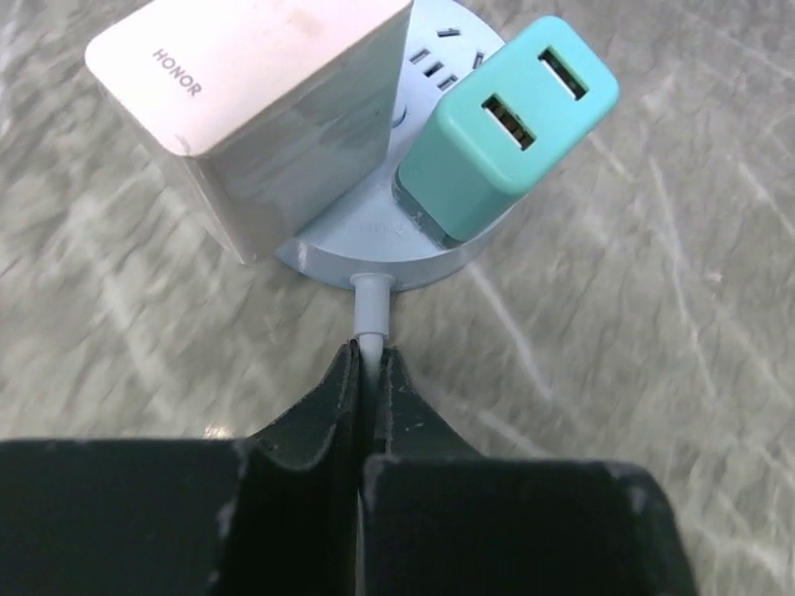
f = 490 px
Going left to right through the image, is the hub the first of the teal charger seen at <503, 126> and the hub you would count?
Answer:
Yes
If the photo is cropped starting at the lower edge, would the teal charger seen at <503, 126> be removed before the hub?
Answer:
No
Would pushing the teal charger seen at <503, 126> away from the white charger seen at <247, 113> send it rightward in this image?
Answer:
Yes
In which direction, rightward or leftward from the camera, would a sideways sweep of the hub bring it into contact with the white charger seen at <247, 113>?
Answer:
Leftward
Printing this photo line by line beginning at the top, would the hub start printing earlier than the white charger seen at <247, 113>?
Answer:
No
